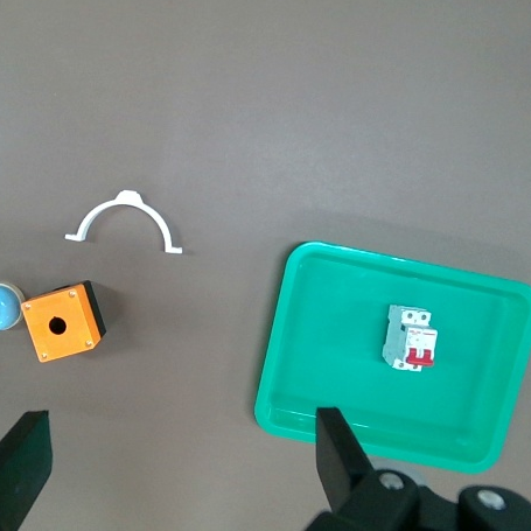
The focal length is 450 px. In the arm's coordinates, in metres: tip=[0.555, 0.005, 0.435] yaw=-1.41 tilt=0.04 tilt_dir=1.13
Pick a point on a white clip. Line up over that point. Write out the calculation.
White clip: pixel (128, 197)
Going straight down, the gripper lands at: (213, 266)
Offset right in the picture ≈ -0.107 m
Offset up in the picture ≈ 0.092 m
Picture right, in the arm's axes = (cos(yaw), sin(yaw)) = (cos(-1.41), sin(-1.41)) = (0.160, -0.987)
Picture up, in the arm's axes = (-sin(yaw), cos(yaw)) = (0.987, 0.160)
Move = offset right × picture right + offset up × picture up = -0.107 × (0.160, -0.987) + 0.092 × (0.987, 0.160) = (0.074, 0.120) m
Target = tip + move = (0.555, 0.005) + (0.074, 0.120) = (0.629, 0.125) m
Length of the move = √(0.074² + 0.120²) = 0.141 m
Lined up to begin with (within 0.02 m)? 0.141 ≥ 0.02, so no
